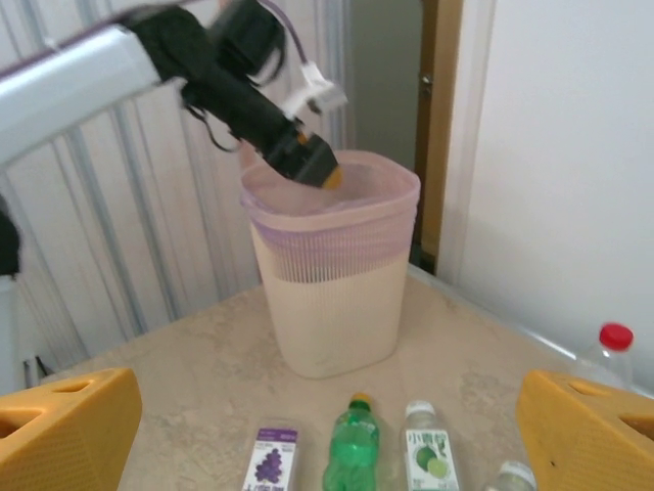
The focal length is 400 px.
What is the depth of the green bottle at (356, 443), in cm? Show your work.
Actual size ≈ 6.1 cm
Edges: (331, 441), (380, 445)
Size in pixels = √((380 - 331)² + (445 - 441)²) = 49 px
Distance = focal length × actual size / size in pixels = 400 × 6.1 / 49 = 49.8 cm
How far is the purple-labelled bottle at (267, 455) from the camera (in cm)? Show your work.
Actual size ≈ 5.7 cm
Edges: (251, 454), (296, 457)
Size in pixels = √((296 - 251)² + (457 - 454)²) = 45 px
Distance = focal length × actual size / size in pixels = 400 × 5.7 / 45 = 50.7 cm
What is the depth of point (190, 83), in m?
0.419
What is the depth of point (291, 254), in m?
0.525
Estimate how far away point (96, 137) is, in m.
0.669
